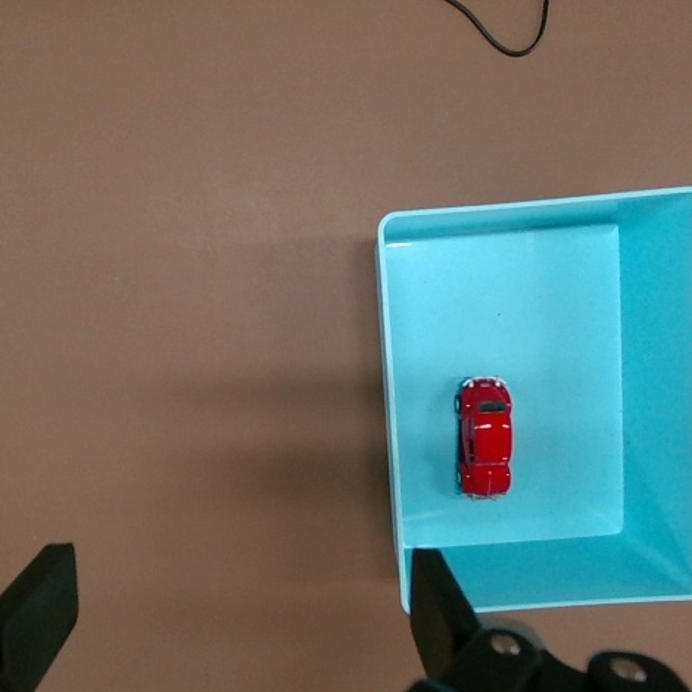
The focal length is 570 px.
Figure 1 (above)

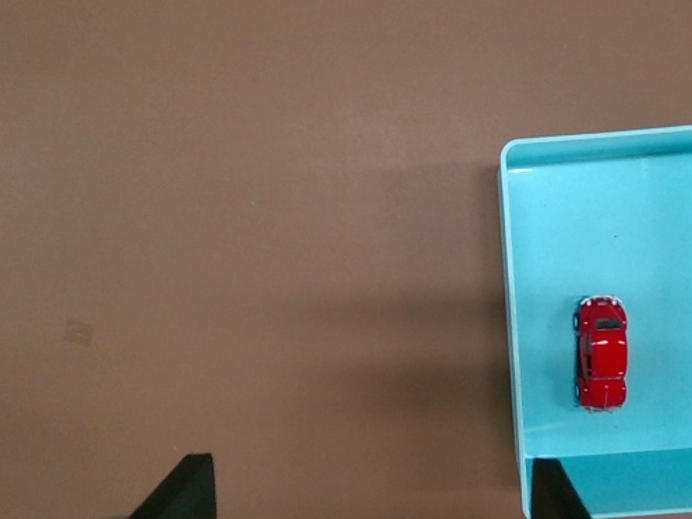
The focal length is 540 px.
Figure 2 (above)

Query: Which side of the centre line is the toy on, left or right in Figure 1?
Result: right
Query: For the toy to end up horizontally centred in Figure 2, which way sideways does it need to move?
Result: left
